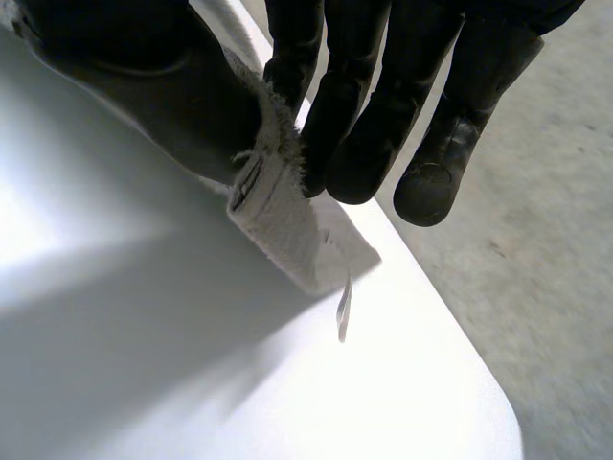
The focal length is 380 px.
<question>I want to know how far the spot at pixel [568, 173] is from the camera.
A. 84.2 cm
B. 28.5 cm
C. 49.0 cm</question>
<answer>C.</answer>
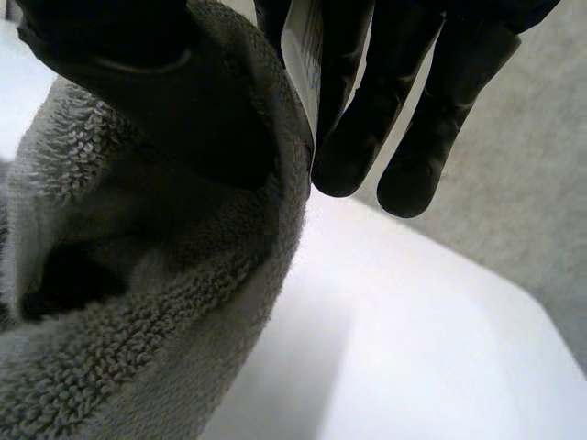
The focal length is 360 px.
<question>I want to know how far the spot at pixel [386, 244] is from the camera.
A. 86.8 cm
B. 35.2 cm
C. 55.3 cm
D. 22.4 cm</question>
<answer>C.</answer>
